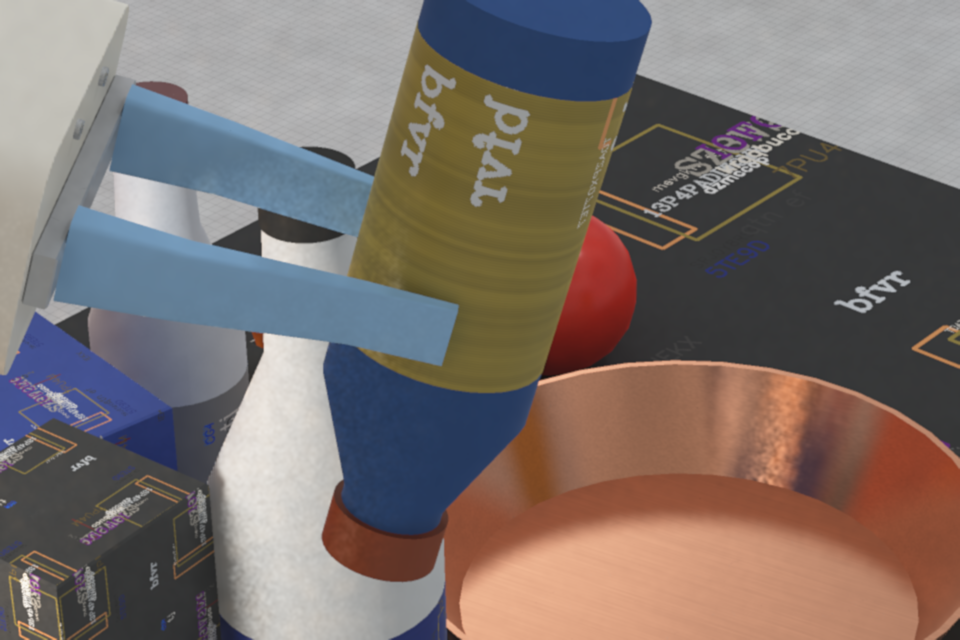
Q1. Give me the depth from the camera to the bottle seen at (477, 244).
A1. About 65.8 centimetres.

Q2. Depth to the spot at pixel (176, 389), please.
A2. It's about 108.2 centimetres away.

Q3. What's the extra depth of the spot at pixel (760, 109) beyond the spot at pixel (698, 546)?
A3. Depth difference is 170.7 centimetres.

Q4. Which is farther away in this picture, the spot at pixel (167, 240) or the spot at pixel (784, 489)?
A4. It's the spot at pixel (784, 489).

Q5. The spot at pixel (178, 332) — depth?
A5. Depth: 107.3 centimetres.

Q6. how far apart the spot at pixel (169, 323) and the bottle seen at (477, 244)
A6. It's about 42.9 centimetres.

